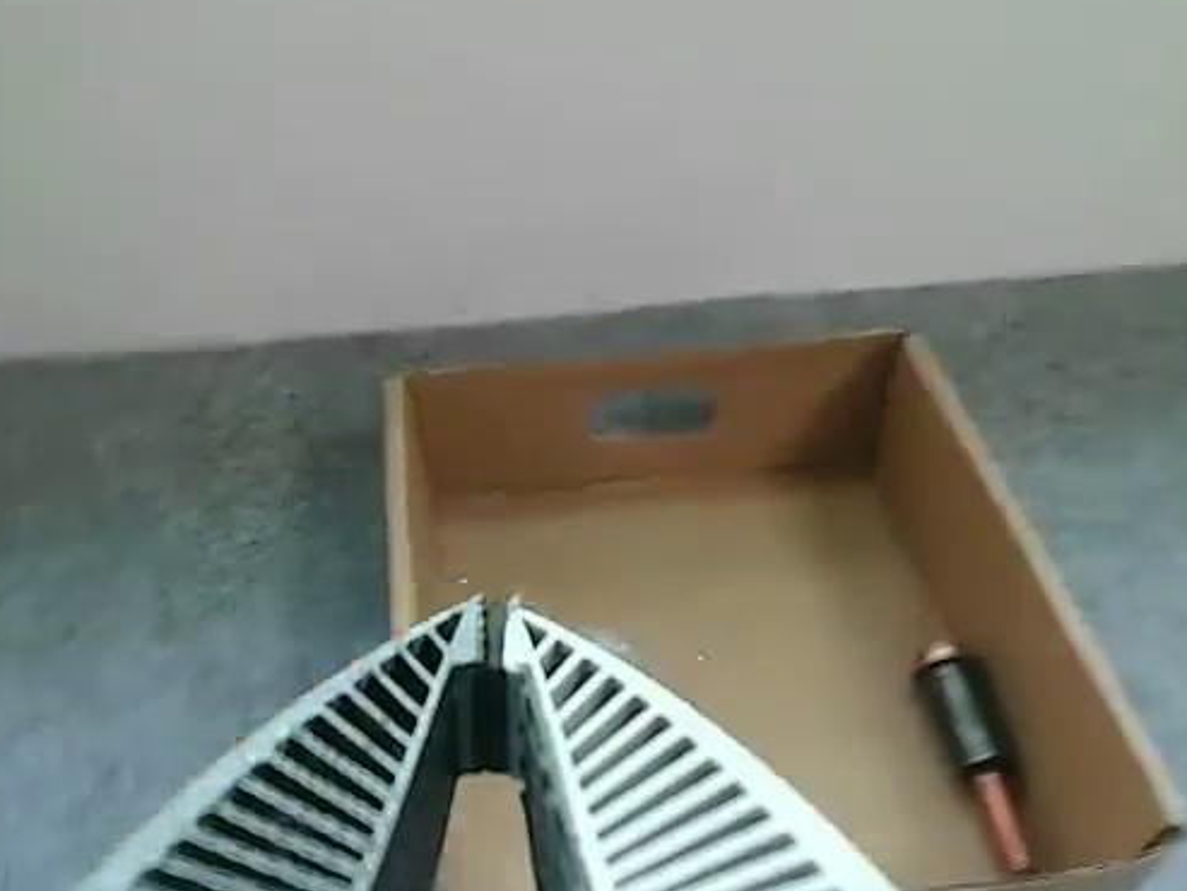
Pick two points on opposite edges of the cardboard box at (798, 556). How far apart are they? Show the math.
True size: about 22.6 cm
Endpoints: (451, 371), (1150, 744)
Apparent size = sqrt((1150 - 451)^2 + (744 - 371)^2) = 792 px
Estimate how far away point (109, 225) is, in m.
0.416
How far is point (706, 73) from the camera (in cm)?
40.2
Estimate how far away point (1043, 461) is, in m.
0.420
